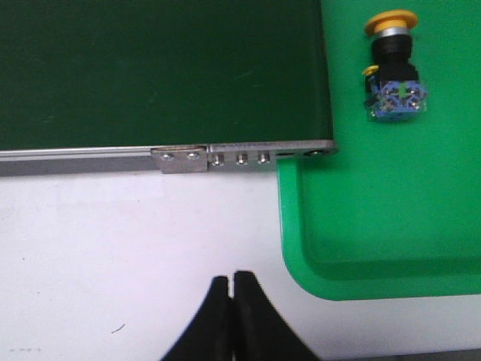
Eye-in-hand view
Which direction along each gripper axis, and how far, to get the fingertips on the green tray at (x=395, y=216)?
12.1 cm to the right, then 5.4 cm down, then 18.5 cm forward.
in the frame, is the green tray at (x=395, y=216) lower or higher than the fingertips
Higher.
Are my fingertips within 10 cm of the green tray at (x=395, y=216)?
No.
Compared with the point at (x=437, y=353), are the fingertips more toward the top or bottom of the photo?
Top.
